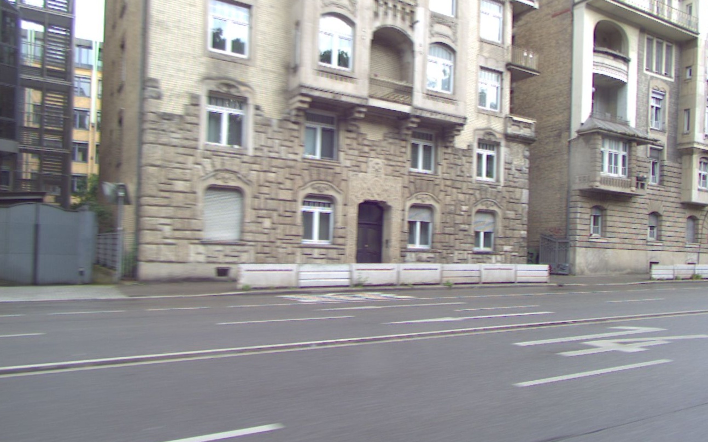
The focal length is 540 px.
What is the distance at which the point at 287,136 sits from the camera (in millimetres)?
21152

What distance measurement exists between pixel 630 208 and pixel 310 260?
23.4 m

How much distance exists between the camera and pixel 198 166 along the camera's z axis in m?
19.2

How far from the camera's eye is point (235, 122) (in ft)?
67.2

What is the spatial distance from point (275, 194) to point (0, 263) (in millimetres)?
12204

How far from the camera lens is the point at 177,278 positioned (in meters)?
18.6

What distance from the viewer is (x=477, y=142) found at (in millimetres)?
27163

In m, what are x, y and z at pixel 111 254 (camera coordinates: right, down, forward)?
(-8.92, 1.19, 19.35)

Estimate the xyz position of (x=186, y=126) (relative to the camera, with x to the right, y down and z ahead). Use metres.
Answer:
(-5.99, -3.22, 19.03)

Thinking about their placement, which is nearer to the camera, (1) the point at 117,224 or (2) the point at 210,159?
(2) the point at 210,159

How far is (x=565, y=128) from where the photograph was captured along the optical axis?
103ft

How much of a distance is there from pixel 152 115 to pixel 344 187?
26.2ft

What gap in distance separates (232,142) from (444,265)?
957cm

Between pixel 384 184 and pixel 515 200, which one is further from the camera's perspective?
pixel 515 200

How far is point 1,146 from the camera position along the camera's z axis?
29.4 meters

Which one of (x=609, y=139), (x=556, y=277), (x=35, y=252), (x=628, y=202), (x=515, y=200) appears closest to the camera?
(x=35, y=252)

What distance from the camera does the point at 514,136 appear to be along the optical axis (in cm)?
2797

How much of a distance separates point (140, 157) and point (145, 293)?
5.31m

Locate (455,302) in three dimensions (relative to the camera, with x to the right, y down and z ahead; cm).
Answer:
(265, 205, 1417)

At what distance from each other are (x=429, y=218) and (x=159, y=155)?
12.5 meters

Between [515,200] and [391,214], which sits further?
[515,200]

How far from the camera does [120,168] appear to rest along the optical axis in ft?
74.4

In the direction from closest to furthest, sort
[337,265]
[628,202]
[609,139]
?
[337,265]
[609,139]
[628,202]
